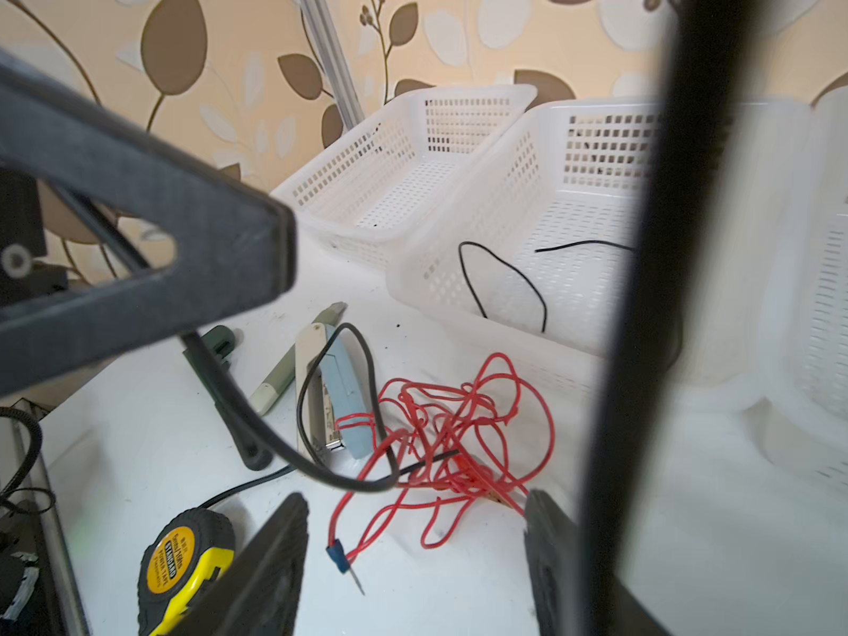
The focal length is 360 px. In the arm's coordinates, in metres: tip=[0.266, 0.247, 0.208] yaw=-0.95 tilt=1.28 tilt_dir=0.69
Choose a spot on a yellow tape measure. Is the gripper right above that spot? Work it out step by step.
Yellow tape measure: at (189, 557)
Going straight down, the gripper lands at: (488, 623)
Error right in the image ~ -0.218 m
Error up in the image ~ 0.041 m
Image right, in the arm's axes = (cos(yaw), sin(yaw)) = (cos(-0.95), sin(-0.95)) = (0.582, -0.813)
Image up, in the arm's axes = (-sin(yaw), cos(yaw)) = (0.813, 0.582)
Move = error right * image right + error up * image up = -0.218 * (0.582, -0.813) + 0.041 * (0.813, 0.582) = (-0.094, 0.201) m
Target = tip + move = (0.266, 0.247) + (-0.094, 0.201) = (0.172, 0.448) m
Distance to move = sqrt((-0.094)**2 + 0.201**2) = 0.222 m
Lined up (within 0.02 m)? 0.222 >= 0.02, so no
